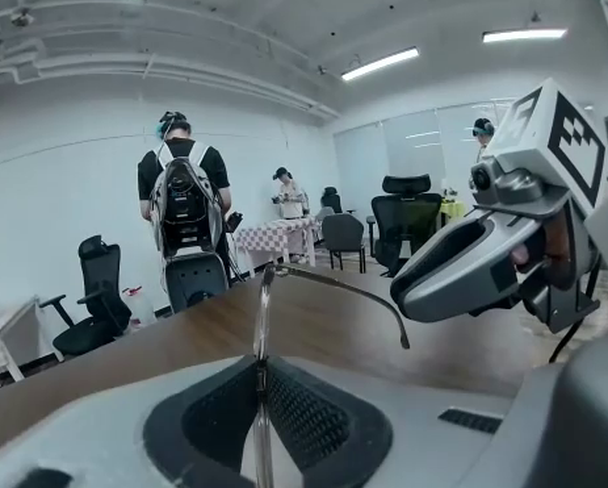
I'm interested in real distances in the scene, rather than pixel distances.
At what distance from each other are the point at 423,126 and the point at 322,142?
2130 mm

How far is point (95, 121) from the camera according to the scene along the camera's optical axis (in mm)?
1167

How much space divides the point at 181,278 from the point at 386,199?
1450 millimetres

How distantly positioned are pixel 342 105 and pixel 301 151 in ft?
4.994

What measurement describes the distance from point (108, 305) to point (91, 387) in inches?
47.42

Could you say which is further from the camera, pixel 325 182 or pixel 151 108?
pixel 325 182

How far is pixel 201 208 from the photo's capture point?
868 mm

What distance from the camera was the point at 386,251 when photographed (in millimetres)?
1699

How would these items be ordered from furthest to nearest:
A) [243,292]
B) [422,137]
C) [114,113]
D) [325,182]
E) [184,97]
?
[325,182] → [422,137] → [184,97] → [114,113] → [243,292]

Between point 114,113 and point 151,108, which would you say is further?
point 151,108

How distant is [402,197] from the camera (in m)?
1.399

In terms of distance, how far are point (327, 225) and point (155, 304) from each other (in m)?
2.077

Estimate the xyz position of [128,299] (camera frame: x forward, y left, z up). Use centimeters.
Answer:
(130.6, 156.6, -49.3)

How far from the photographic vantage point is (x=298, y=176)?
369.4 centimetres

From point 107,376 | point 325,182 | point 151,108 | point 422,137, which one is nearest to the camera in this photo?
point 107,376

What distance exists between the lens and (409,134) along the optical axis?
3446mm

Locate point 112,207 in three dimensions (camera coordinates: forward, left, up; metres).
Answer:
(1.390, 1.859, 0.413)

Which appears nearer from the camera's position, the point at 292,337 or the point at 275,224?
the point at 292,337

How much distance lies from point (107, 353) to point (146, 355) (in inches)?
5.39

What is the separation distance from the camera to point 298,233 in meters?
2.666

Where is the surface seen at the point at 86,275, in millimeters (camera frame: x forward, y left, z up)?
(993, 1733, -232)

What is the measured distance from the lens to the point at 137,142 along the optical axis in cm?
155.9

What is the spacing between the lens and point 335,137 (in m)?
4.332
